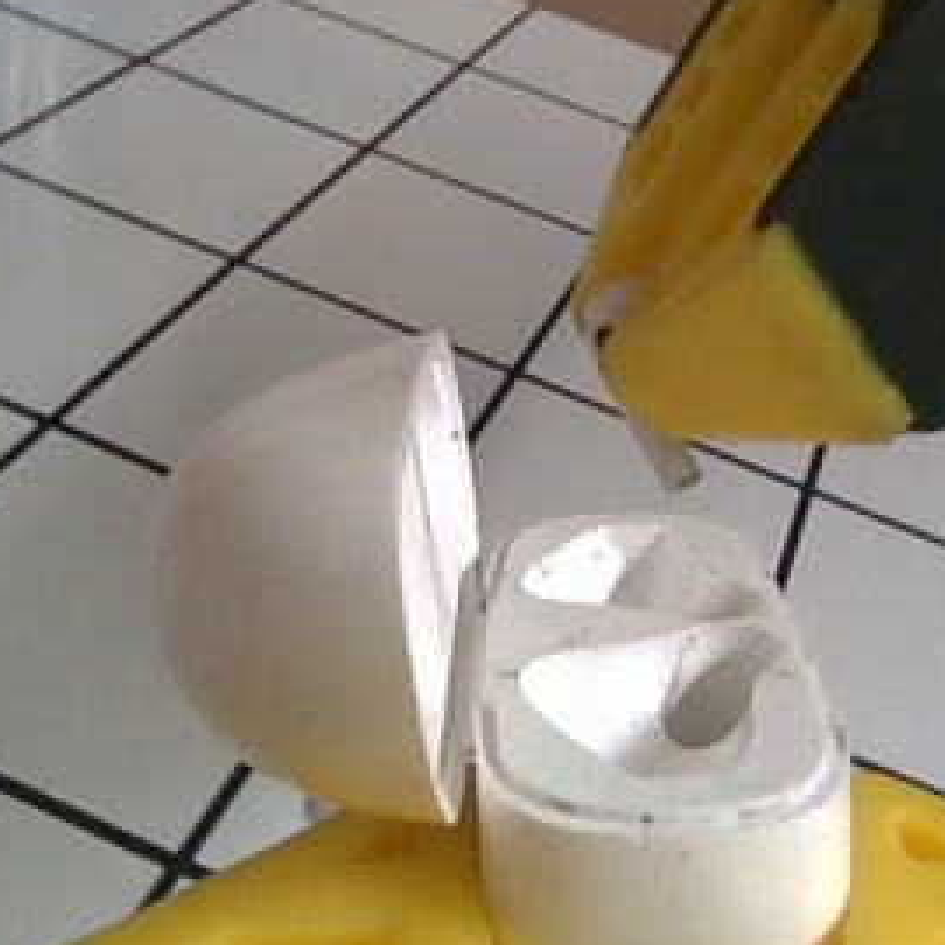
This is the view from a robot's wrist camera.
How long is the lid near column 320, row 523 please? Maybe 0.02 metres.
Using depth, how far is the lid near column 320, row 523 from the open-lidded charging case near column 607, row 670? About 0.02 metres.
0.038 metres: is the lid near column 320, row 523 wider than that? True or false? false
